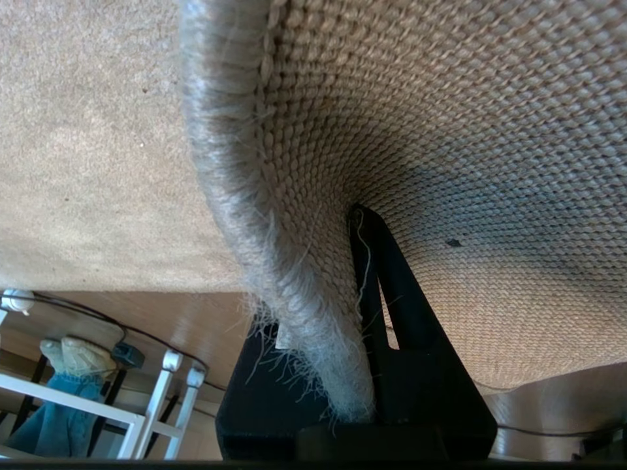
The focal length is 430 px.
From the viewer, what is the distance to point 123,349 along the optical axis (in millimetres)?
1027

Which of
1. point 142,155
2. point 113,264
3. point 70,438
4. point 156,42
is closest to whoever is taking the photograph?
point 156,42

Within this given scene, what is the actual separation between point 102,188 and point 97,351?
0.923m

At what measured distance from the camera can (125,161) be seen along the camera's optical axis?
32.1 centimetres

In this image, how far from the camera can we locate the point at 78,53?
23.4 centimetres

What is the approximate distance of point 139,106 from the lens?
0.863 ft

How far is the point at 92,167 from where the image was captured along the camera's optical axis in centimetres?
33.8

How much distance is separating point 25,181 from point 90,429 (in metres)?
1.041

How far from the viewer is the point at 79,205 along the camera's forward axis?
0.402m

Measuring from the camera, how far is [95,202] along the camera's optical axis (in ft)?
1.281

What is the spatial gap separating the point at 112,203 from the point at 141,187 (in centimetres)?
5.7

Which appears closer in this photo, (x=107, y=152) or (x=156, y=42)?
(x=156, y=42)

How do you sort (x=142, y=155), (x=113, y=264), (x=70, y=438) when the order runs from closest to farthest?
1. (x=142, y=155)
2. (x=113, y=264)
3. (x=70, y=438)

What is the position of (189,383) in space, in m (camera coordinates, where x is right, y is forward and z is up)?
(-0.320, 1.073, -0.386)

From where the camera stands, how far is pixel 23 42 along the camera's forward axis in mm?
232

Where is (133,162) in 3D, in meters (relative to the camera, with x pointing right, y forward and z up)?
(-0.139, 0.321, 0.056)

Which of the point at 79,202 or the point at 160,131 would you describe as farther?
the point at 79,202

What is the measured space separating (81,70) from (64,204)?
0.209 meters

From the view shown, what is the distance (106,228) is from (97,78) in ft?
0.747

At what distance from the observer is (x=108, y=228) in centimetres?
43.8

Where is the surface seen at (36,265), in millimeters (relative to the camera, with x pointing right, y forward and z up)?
(-409, 603, -45)

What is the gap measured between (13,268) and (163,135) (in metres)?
0.527

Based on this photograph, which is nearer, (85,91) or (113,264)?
(85,91)
